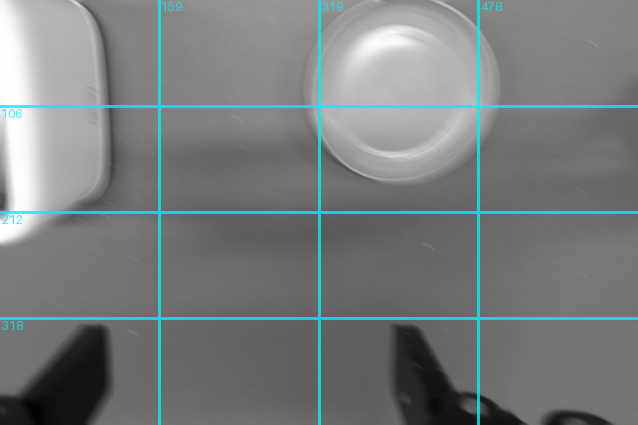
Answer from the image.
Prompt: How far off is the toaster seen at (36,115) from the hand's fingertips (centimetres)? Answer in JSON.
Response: {"estimate_cm": 31.9}

